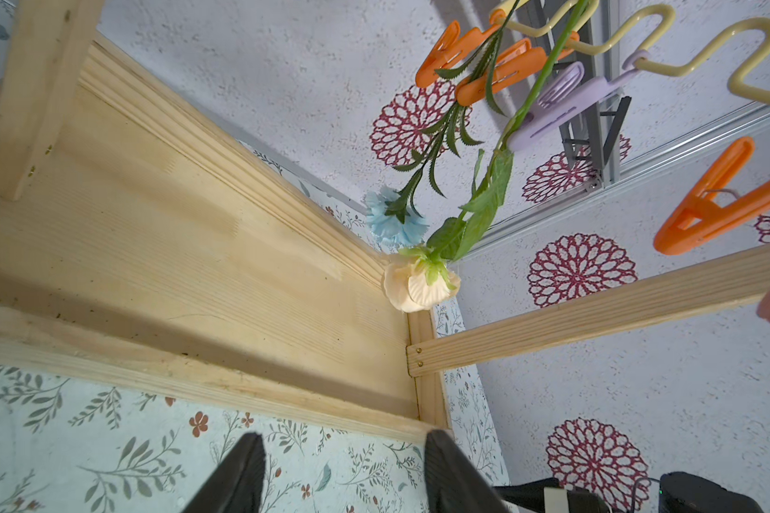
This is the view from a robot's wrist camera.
lateral gap from the fingertips to the light blue carnation - 45 millimetres to the right
alignment offset from the tool axis to the lilac clothespin - 123 millimetres to the right, 87 millimetres up
TCP correction for the orange peg @ (509,71) - 106 millimetres to the right, 105 millimetres up
